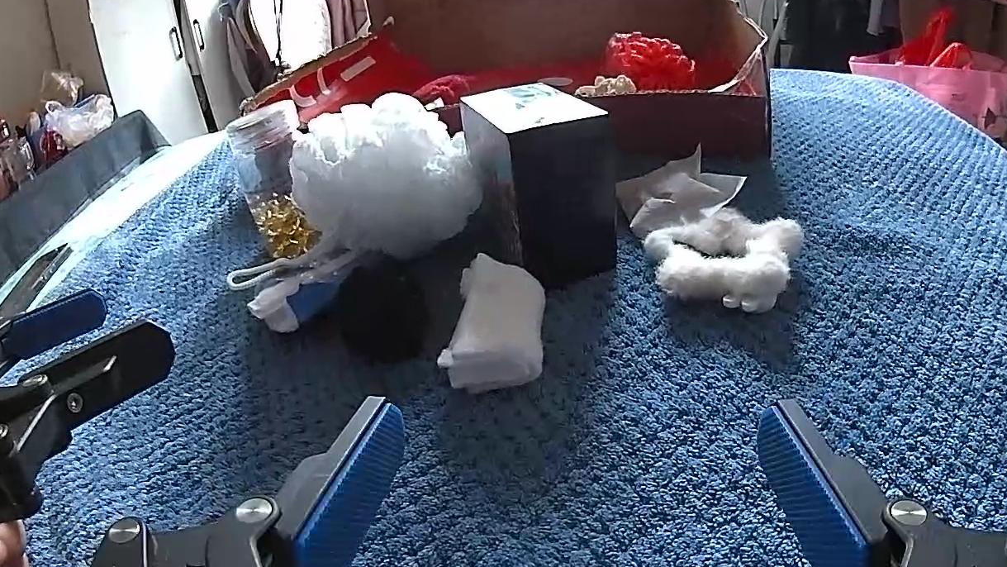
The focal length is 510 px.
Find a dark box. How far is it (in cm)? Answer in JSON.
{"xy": [552, 187], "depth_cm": 17.9}
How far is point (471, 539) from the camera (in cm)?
11.7
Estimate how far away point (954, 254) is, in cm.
18.9
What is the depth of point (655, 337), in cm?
17.3
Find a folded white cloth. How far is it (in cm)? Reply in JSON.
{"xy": [495, 326], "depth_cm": 15.6}
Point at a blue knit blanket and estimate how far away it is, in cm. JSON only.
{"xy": [912, 278], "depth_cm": 17.8}
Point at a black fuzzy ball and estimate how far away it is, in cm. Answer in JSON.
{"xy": [384, 312], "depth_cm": 16.6}
